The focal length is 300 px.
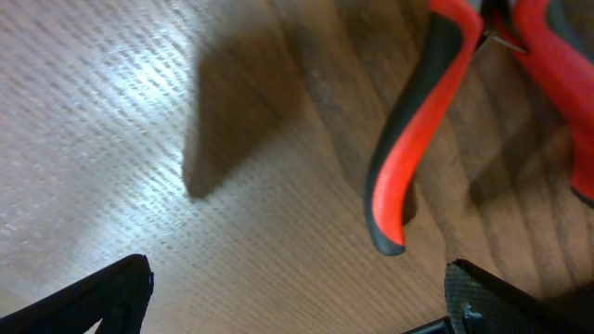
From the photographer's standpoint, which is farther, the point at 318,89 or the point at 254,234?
the point at 254,234

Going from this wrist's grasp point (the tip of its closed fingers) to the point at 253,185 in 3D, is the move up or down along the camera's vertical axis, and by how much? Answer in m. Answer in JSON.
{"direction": "up", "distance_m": 0.028}

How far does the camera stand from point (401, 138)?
83 mm

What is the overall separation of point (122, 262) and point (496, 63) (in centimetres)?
11.7

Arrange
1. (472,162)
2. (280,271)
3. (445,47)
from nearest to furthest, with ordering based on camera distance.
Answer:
(445,47)
(472,162)
(280,271)

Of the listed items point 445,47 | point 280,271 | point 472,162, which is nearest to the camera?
point 445,47

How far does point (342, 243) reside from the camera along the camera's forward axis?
0.120m

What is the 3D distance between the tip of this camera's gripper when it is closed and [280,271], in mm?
37

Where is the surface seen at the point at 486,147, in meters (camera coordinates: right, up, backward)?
(0.060, 0.007, -0.095)

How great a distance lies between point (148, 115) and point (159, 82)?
1.2 centimetres

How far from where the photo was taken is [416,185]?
0.104m

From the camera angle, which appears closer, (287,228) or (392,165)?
(392,165)

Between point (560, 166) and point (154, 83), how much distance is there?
131 millimetres

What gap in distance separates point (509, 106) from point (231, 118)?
0.082 meters

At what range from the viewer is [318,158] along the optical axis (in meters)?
0.099

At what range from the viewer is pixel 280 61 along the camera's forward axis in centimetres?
8.2

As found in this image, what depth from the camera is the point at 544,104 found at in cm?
8.7

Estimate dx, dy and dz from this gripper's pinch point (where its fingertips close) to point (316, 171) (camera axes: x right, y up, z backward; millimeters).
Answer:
(7, 33, -6)

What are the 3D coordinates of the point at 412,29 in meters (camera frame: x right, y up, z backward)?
(0.029, 0.036, -0.077)

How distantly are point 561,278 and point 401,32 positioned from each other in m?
0.131

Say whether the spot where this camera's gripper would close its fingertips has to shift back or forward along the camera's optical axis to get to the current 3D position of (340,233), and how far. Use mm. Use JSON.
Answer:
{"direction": "forward", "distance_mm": 21}

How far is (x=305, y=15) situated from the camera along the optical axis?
2.99 inches

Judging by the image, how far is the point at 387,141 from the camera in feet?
0.287

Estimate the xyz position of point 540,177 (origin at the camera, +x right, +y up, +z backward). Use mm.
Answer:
(82, -3, -101)

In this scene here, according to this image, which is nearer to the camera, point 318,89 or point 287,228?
point 318,89

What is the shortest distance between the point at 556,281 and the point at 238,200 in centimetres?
14.1

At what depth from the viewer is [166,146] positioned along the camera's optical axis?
3.82 inches
